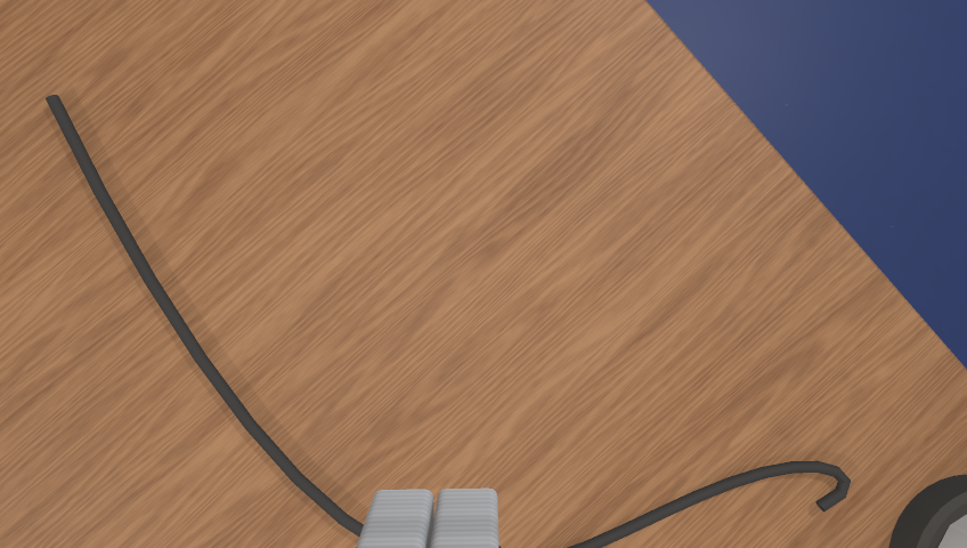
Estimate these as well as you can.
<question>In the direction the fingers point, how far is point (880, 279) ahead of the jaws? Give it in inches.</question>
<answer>It's 8.7 inches.</answer>
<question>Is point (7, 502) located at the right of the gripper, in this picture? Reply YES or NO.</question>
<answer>NO.</answer>
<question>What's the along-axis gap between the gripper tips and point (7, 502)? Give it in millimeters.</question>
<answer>Around 176 millimeters forward.</answer>
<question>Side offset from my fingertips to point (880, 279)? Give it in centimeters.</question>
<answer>Approximately 21.9 centimeters to the right.</answer>
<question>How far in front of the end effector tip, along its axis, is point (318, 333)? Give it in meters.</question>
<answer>0.200 meters along the approach axis.</answer>
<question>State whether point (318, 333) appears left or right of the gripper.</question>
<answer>Should be left.</answer>
